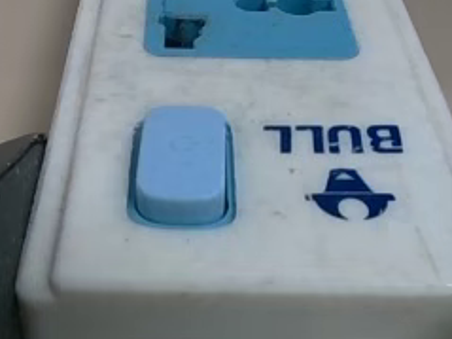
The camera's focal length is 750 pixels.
**In terms of actual physical length, which is longer, the blue switch or the long white plastic power strip?**
the long white plastic power strip

**So if the long white plastic power strip at (263, 239) were to go to where the blue switch at (184, 150) is, what's that move in the camera's left/right, up/down and forward/back?**
left 0.009 m / up 0.010 m / forward 0.006 m

